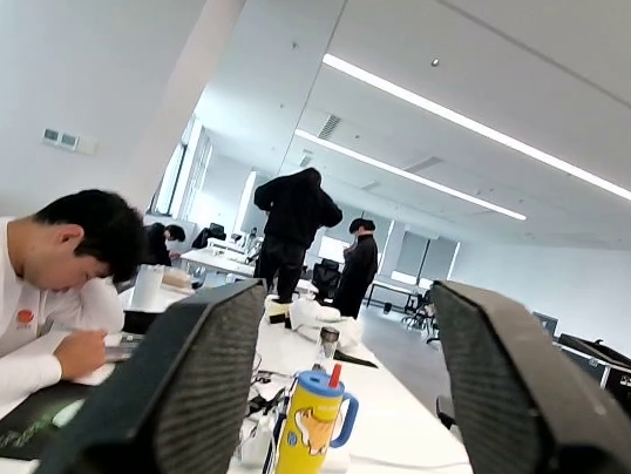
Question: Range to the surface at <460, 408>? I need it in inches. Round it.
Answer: Roughly 3 in.

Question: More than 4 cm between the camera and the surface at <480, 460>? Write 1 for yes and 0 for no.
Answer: 1

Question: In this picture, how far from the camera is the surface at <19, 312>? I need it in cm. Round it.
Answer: Roughly 92 cm.

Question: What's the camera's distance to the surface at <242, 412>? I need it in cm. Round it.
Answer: Roughly 8 cm.

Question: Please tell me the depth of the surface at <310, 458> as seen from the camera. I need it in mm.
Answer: Roughly 552 mm.

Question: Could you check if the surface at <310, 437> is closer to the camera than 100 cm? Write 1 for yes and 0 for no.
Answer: 1

